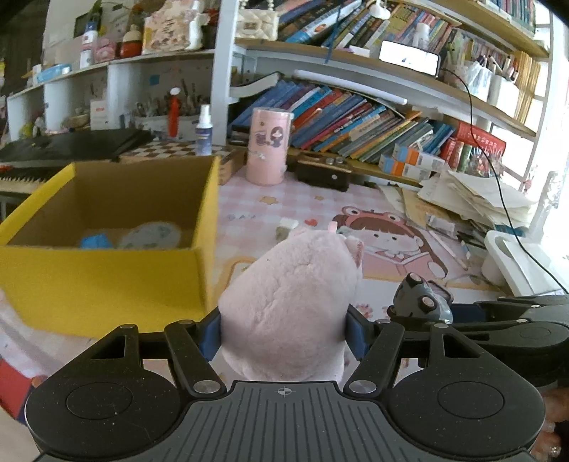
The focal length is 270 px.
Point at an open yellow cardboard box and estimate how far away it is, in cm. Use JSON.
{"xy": [107, 256], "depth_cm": 15.6}
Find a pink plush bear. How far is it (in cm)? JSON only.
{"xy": [295, 284], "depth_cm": 12.1}
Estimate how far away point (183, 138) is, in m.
0.77
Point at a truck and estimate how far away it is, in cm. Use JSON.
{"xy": [421, 302], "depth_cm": 17.7}
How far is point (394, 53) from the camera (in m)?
0.50
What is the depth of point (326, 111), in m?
0.65
